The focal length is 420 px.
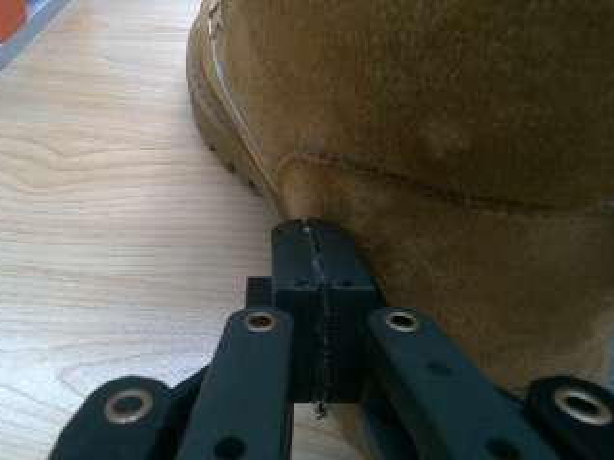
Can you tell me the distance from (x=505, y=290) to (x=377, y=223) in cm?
4.1

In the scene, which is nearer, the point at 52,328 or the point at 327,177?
the point at 327,177

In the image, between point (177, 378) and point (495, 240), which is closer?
point (495, 240)

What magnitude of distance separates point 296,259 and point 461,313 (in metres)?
0.038

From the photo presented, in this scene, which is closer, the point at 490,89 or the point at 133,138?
the point at 490,89

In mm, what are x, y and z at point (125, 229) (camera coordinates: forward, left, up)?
(191, 86, 0)

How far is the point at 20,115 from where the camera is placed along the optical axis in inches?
9.52

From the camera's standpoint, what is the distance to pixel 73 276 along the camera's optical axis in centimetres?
17.3

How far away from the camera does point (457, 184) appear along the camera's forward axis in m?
0.096

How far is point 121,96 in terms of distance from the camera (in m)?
0.260

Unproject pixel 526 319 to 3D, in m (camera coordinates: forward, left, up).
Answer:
(0.110, -0.055, -0.022)

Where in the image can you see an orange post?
(8, 16)

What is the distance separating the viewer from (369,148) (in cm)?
10.4

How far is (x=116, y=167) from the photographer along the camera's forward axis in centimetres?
21.7

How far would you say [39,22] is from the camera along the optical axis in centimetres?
31.2

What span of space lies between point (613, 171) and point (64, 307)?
0.182 metres

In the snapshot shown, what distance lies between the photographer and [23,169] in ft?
0.696

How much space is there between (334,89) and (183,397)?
75mm
